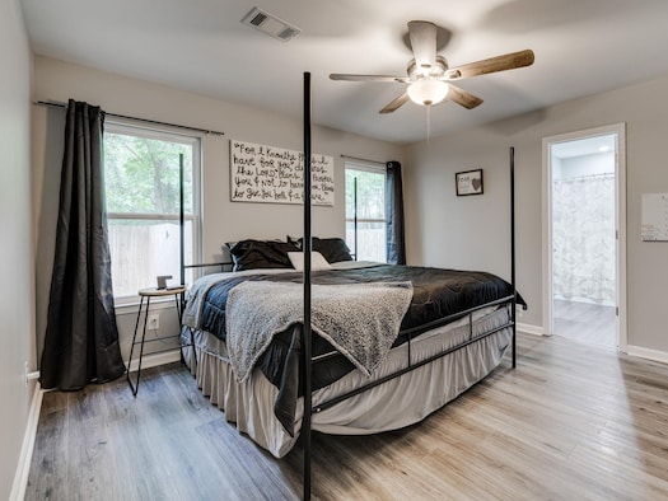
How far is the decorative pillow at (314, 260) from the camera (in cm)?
325.2
